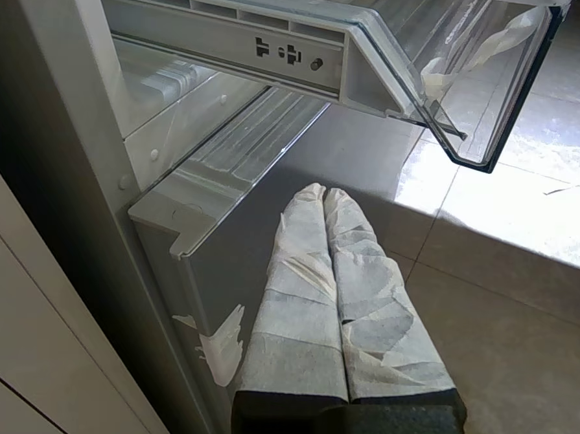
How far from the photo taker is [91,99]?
202 mm

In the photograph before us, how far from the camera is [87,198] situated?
23.8 cm

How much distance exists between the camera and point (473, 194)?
4.338 feet

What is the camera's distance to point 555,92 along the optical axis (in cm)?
169.3

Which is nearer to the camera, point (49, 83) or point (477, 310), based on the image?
point (49, 83)

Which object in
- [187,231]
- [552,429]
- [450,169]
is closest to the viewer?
[187,231]

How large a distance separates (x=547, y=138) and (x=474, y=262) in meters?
0.662

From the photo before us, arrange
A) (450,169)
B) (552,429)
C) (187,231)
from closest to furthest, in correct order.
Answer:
(187,231) → (552,429) → (450,169)

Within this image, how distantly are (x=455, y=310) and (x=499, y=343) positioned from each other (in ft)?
0.395

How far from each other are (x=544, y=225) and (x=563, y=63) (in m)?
1.020

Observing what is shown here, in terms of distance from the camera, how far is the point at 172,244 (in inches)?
10.16

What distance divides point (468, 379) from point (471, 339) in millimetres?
101

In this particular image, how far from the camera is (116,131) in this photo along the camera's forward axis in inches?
8.75

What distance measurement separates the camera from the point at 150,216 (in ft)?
0.836

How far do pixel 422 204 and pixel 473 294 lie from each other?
1.060ft

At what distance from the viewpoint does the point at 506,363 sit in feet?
3.198

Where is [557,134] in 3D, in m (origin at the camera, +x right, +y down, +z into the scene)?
(0.953, -0.295, 1.509)

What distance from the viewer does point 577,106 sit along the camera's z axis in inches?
64.01

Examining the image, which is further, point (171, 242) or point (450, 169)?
point (450, 169)

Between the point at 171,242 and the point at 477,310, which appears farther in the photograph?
the point at 477,310

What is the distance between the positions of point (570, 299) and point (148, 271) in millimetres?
1154

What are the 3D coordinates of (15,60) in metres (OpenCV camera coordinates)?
(-0.120, -0.068, 0.183)

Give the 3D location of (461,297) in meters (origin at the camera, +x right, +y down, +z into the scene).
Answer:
(0.444, 0.208, 1.089)
